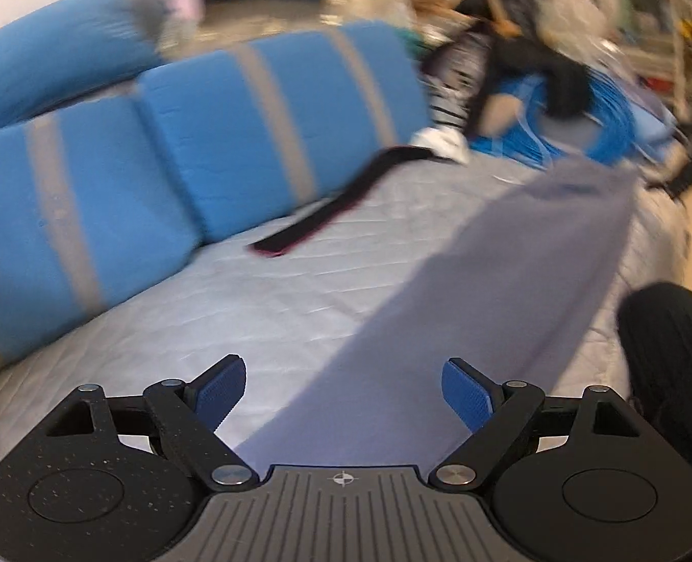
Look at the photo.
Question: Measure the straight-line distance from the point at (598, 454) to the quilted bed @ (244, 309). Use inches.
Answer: 16.6in

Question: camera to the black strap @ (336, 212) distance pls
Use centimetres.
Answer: 63.1cm

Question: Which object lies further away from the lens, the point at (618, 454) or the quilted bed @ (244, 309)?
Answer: the quilted bed @ (244, 309)

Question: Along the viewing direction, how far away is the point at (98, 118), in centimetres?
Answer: 46.2cm

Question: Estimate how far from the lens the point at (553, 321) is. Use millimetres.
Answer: 330mm

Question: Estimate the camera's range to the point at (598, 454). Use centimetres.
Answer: 5.7cm

